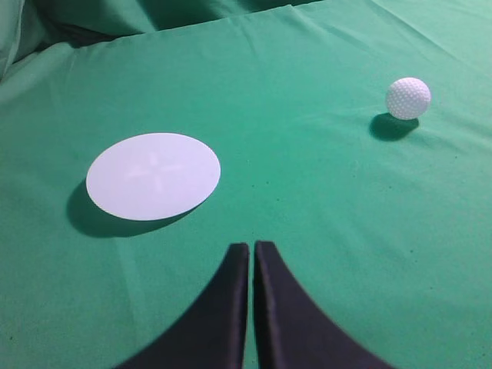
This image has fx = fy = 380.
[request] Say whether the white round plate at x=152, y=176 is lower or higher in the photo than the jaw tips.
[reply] In the photo, the white round plate at x=152, y=176 appears higher than the jaw tips.
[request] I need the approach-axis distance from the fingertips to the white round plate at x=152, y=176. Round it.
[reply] About 21 centimetres along the axis.
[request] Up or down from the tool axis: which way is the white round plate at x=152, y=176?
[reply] In gripper coordinates, the vertical direction toward the white round plate at x=152, y=176 is down.
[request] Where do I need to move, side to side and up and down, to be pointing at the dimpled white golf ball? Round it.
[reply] Shift it 14 centimetres to the right and 1 centimetre up.
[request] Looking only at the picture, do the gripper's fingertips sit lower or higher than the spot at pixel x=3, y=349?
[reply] The gripper's fingertips are higher in the picture.
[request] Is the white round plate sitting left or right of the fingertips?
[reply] For the white round plate, it's left.
